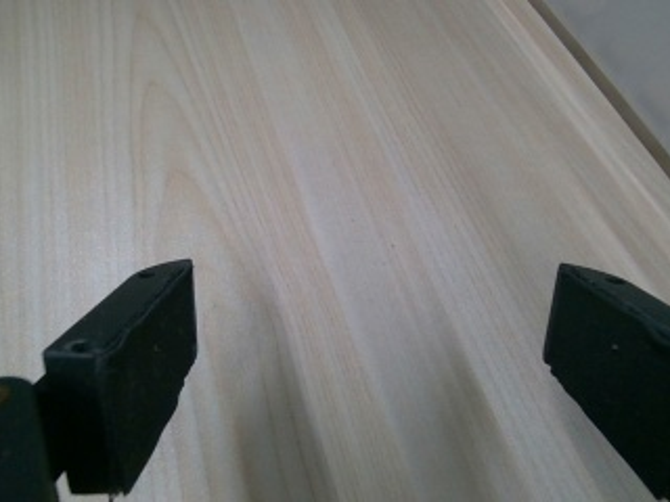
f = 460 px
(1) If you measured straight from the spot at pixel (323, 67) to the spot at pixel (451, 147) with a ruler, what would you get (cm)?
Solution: 5.9cm.
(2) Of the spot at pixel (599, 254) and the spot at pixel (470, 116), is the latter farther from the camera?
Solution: Yes.
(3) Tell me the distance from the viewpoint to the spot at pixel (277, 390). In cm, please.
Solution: 12.2cm.
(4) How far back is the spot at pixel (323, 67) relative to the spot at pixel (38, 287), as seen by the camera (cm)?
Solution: 4.2cm.
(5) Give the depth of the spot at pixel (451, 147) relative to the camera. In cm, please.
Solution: 16.0cm.
